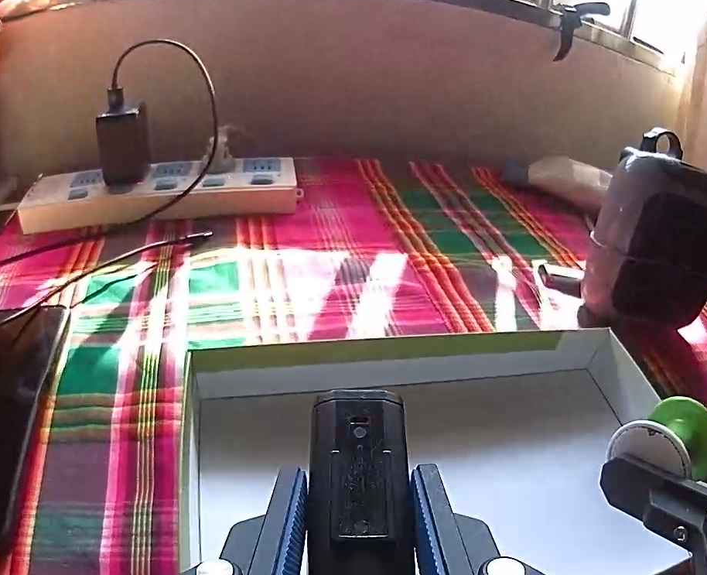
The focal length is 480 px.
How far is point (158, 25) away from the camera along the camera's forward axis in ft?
1.41

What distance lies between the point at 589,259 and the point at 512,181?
0.22 metres

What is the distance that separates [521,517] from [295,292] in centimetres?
19.4

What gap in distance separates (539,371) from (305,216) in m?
0.23

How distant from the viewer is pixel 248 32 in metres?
0.46

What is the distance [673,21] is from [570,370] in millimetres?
611

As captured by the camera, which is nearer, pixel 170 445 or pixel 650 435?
pixel 650 435

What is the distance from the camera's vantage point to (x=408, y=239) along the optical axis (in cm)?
38.9

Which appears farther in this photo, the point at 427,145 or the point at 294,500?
the point at 427,145

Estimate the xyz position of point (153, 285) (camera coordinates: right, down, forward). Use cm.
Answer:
(-13.5, -0.5, 30.4)

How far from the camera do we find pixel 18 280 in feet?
0.98

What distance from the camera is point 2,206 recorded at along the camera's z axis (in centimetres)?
37.7

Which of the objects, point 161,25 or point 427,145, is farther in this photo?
point 427,145

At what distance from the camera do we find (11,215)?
14.87 inches

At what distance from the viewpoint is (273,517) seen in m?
0.09

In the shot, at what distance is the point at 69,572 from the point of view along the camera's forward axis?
0.15 meters

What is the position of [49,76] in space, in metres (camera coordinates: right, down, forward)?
(-0.337, -0.252, 0.421)
